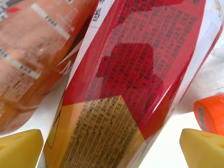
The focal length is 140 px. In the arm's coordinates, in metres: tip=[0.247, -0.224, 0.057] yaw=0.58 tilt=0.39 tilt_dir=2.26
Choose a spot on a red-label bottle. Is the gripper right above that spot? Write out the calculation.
Red-label bottle: at (140, 70)
Spot straight below the gripper: (111, 136)
Error right in the image ≈ 0.014 m
Error up in the image ≈ 0.043 m
Image right, in the arm's axes = (cos(yaw), sin(yaw)) = (cos(0.58), sin(0.58)) = (0.836, 0.548)
Image up, in the arm's axes = (-sin(yaw), cos(yaw)) = (-0.548, 0.836)
Move = error right × image right + error up × image up = 0.014 × (0.836, 0.548) + 0.043 × (-0.548, 0.836) = (-0.012, 0.044) m
Goal = tip + move = (0.247, -0.224) + (-0.012, 0.044) = (0.235, -0.180) m
Distance to move = √((-0.012)² + 0.044²) = 0.046 m
Lined up (within 0.02 m)? 0.046 ≥ 0.02, so no
